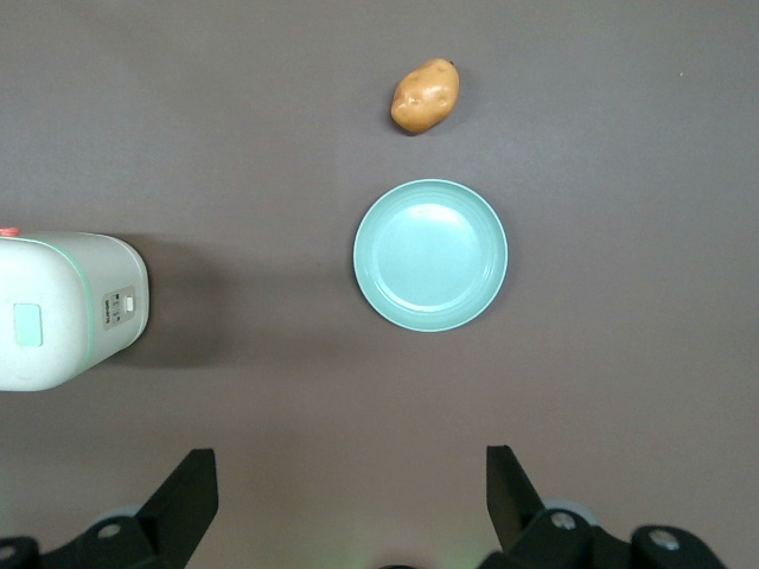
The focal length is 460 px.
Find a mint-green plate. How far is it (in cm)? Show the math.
Location: (431, 248)
Edges: (354, 255), (506, 255)
Apparent span = 506 − 354 = 152 px
Real span ≈ 19.8 cm
Depth = focal length × real span ÷ apparent span = 460 × 19.8 ÷ 152 = 59.9 cm
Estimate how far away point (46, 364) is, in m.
0.46
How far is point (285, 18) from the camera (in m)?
0.57
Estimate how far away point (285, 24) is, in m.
0.57
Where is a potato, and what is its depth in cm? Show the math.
Location: (425, 95)
Edges: (393, 118), (458, 74)
Apparent span = √((458 − 393)² + (118 − 74)²) = 78 px
Real span ≈ 9.1 cm
Depth = focal length × real span ÷ apparent span = 460 × 9.1 ÷ 78 = 53.7 cm
